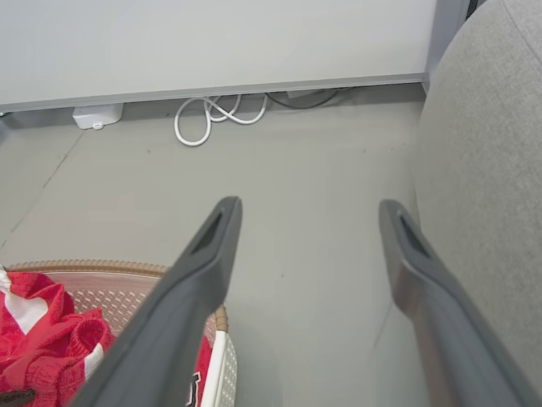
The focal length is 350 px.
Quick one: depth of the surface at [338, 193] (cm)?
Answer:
Approximately 59.0 cm
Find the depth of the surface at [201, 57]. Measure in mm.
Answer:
Approximately 652 mm
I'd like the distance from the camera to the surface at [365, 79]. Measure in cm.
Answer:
Approximately 65.4 cm
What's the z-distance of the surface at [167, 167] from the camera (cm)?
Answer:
Approximately 69.6 cm
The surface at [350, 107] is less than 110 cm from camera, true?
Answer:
Yes
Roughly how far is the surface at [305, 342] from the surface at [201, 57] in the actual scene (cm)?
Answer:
Approximately 52.0 cm
